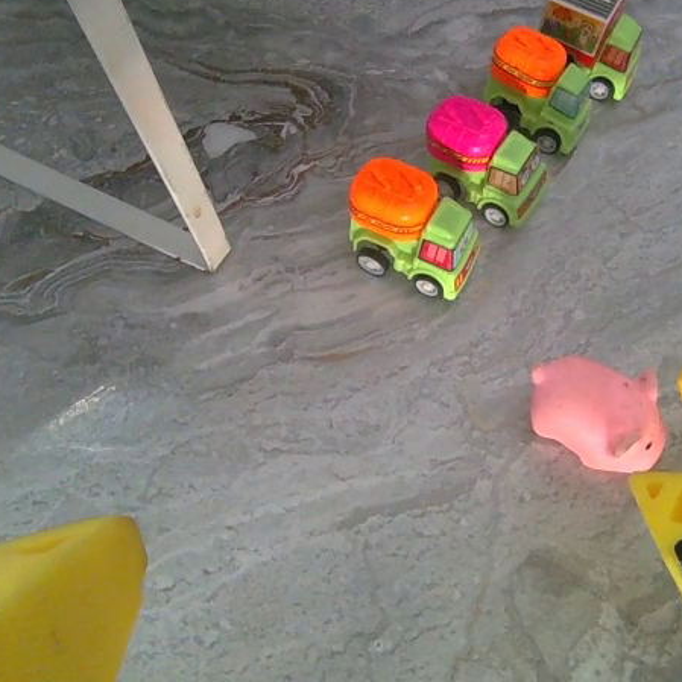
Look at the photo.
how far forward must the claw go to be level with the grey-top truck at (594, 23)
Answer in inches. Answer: Estimated 8.6 inches.
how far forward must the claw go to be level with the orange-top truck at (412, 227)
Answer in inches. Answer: Estimated 5.1 inches.
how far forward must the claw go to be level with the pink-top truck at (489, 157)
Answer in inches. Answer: Estimated 6.4 inches.
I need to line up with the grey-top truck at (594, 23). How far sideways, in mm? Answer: I'd say 69 millimeters right.
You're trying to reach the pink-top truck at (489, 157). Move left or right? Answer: That's right.
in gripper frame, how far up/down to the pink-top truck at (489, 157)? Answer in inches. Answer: The gripper should go 1.2 inches up.
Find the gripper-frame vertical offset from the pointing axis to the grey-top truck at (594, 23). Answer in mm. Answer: Move 77 millimeters up.
